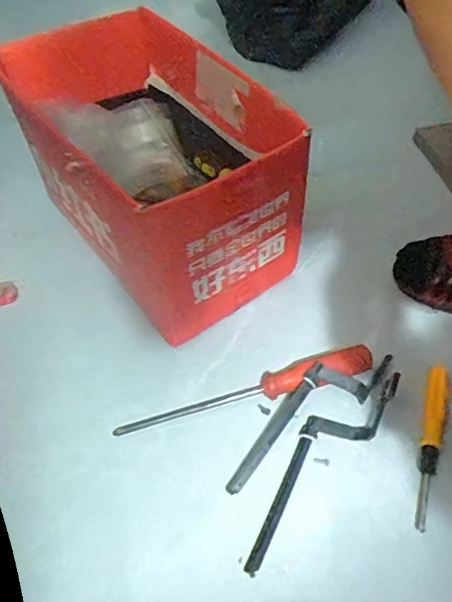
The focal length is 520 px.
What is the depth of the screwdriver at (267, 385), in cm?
43.6
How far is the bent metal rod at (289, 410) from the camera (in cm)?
42.7
